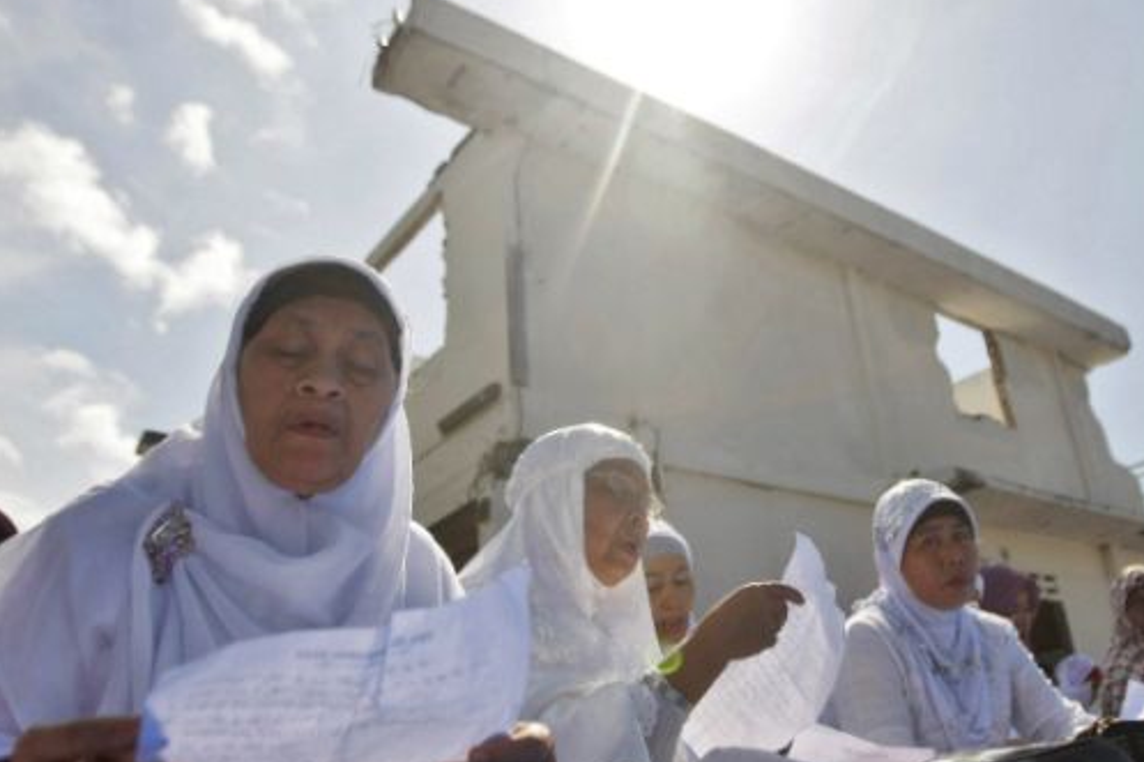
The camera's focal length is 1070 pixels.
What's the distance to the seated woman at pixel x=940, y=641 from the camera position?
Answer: around 200.9 cm
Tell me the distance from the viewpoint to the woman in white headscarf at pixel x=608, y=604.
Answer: around 167.2 cm
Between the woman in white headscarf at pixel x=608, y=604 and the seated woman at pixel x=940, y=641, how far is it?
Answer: around 68.7 cm
